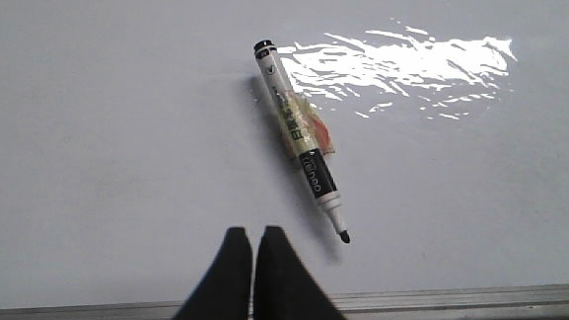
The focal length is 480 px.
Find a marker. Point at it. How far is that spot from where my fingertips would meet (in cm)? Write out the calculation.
Where the fingertips would meet: pixel (252, 261), depth: about 11.6 cm
Marker: pixel (296, 123), depth: about 29.2 cm
Forward = object depth - fingertip depth = 29.2 - 11.6 = 17.6 cm
Right of the fingertips: about 2.6 cm
Down from the fingertips: about -3.3 cm
Total distance = sqrt(forward^2 + right^2 + down^2) = sqrt(17.6^2 + 2.6^2 + (-3.3)^2) = 18.1 cm
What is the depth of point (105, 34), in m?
0.342
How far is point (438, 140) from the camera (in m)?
0.322
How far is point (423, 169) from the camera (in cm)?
31.4
